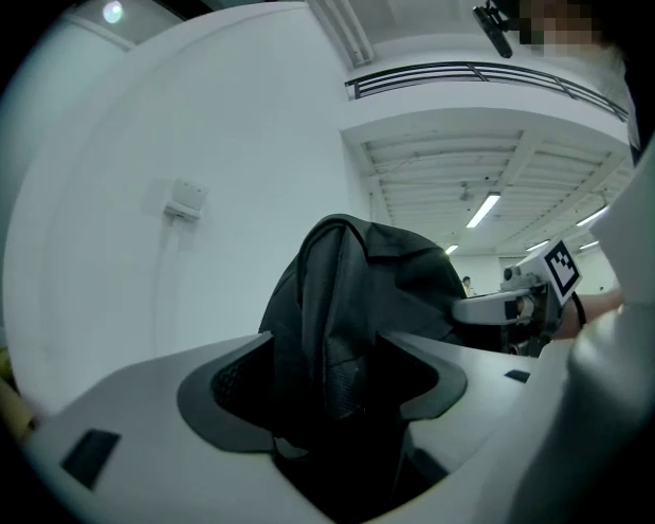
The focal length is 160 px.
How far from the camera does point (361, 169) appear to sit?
5.834 feet

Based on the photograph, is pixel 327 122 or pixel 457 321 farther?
pixel 327 122

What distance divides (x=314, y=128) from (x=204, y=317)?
3.581 ft

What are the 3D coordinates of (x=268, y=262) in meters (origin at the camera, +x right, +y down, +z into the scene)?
(-0.207, 0.000, 0.539)

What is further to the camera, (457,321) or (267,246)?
(267,246)

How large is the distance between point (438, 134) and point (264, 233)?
2.005m

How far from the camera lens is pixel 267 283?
20.99 inches

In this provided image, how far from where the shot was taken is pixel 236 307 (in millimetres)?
421

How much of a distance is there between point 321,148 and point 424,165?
163.3 cm

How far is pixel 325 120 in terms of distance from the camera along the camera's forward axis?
93.8 centimetres

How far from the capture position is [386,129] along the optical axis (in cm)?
112.2

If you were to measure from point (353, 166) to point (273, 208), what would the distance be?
1.330 meters

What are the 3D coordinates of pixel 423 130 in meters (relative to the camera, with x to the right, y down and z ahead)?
(0.851, -1.163, 1.045)

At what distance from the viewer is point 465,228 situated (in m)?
3.155

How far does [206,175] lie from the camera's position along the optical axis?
324mm

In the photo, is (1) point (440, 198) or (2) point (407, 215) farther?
(2) point (407, 215)

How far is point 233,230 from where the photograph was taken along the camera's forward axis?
0.415 metres

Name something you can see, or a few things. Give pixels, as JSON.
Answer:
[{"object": "backpack", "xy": [351, 299]}]
